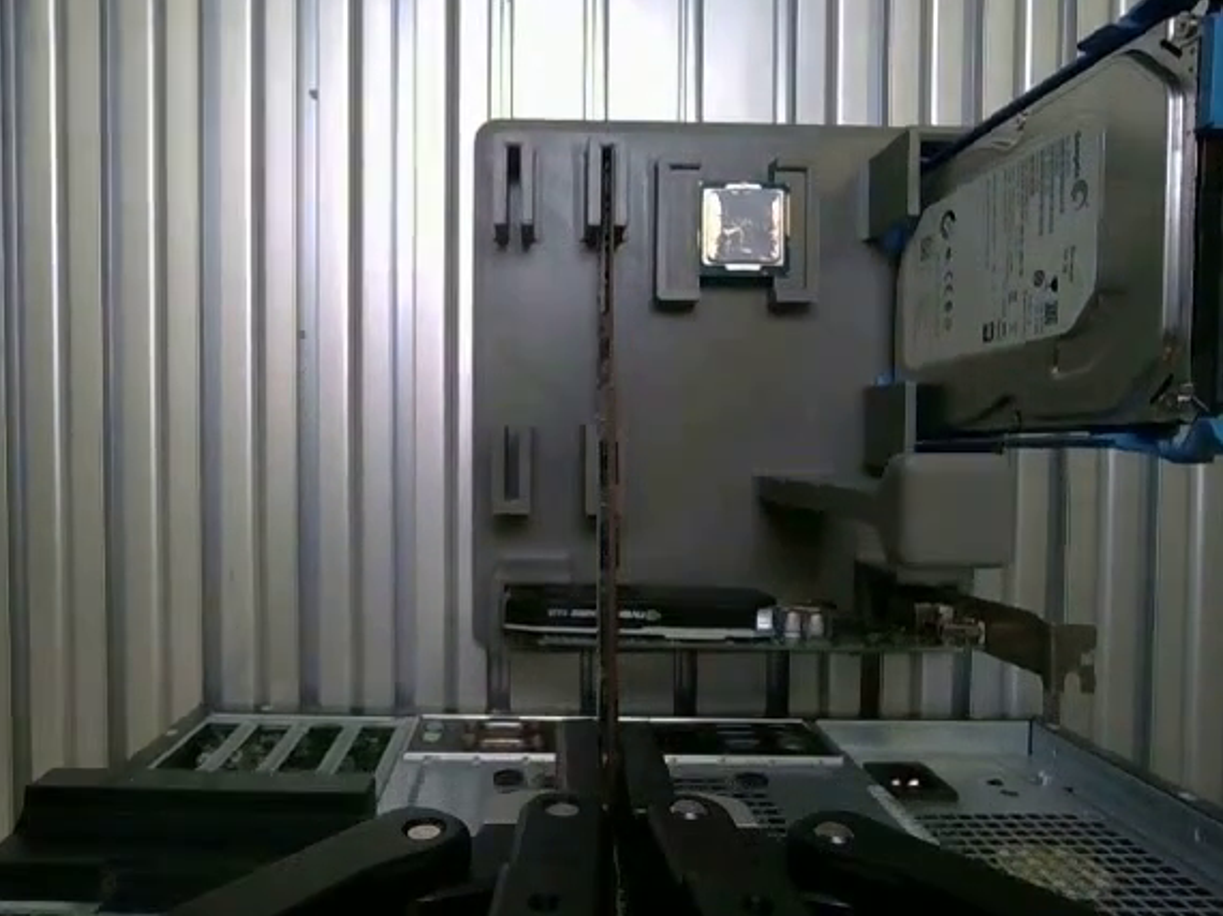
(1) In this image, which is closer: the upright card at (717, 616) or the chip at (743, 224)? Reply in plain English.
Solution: For the upright card at (717, 616) versus the chip at (743, 224), closer to the camera is the upright card.
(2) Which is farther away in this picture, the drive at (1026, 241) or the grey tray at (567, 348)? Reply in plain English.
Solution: Of the pair the drive at (1026, 241) and the grey tray at (567, 348), the one farther out is the grey tray.
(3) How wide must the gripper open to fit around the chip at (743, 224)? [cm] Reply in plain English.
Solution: The true width of the chip at (743, 224) is 3 centimeters.
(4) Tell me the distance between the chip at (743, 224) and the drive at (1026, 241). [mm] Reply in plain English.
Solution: The estimated distance from the drive at (1026, 241) to the chip at (743, 224) is 105 millimeters.
